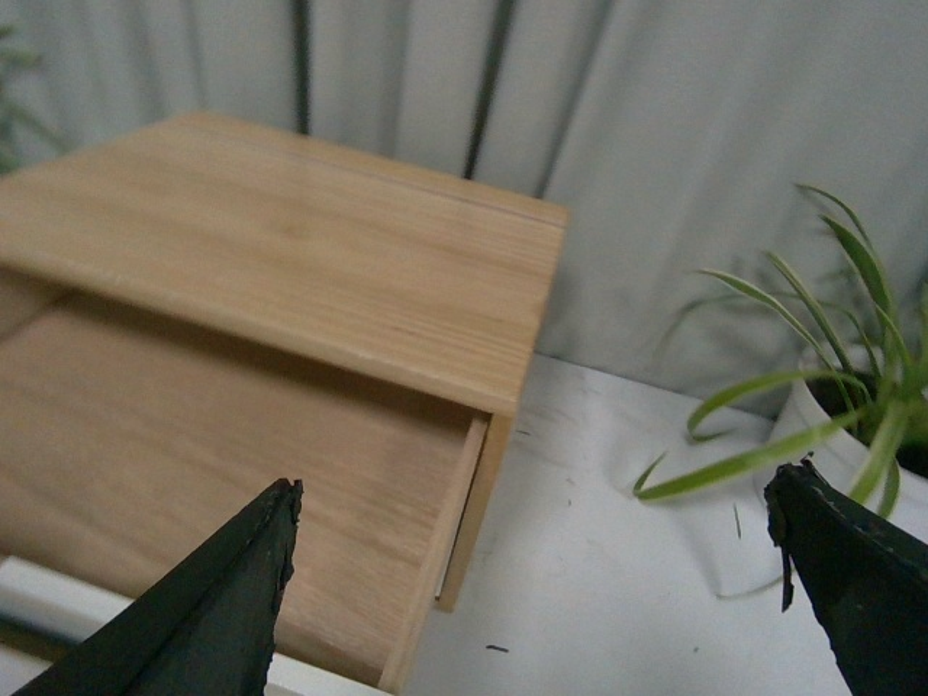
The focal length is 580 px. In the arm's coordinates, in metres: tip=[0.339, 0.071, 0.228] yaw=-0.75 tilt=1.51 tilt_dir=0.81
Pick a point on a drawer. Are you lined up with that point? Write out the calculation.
Drawer: at (147, 424)
Where the gripper would land if lowered straight down: below the image
Gap right in the image: about -0.159 m
Gap up in the image: about 0.177 m
Image right, in the arm's axes = (cos(yaw), sin(yaw)) = (cos(-0.75), sin(-0.75)) = (0.732, -0.682)
Image up, in the arm's axes = (-sin(yaw), cos(yaw)) = (0.682, 0.732)
Move = gap right * image right + gap up * image up = -0.159 * (0.732, -0.682) + 0.177 * (0.682, 0.732) = (0.004, 0.238) m
Goal = tip + move = (0.339, 0.071) + (0.004, 0.238) = (0.343, 0.309) m
Distance to move = sqrt(0.004^2 + 0.238^2) = 0.238 m
Lined up (within 0.02 m)? 0.238 >= 0.02, so no
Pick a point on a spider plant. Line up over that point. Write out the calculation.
Spider plant: at (885, 413)
Where the gripper would land if lowered straight down: below the image
Gap right in the image: about 0.324 m
Gap up in the image: about 0.248 m
Image right, in the arm's axes = (cos(yaw), sin(yaw)) = (cos(-0.75), sin(-0.75)) = (0.732, -0.682)
Image up, in the arm's axes = (-sin(yaw), cos(yaw)) = (0.682, 0.732)
Move = gap right * image right + gap up * image up = 0.324 * (0.732, -0.682) + 0.248 * (0.682, 0.732) = (0.406, -0.039) m
Goal = tip + move = (0.339, 0.071) + (0.406, -0.039) = (0.745, 0.032) m
Distance to move = sqrt(0.406^2 + (-0.039)^2) = 0.408 m
Lined up before moving (within 0.02 m)? 0.408 >= 0.02, so no
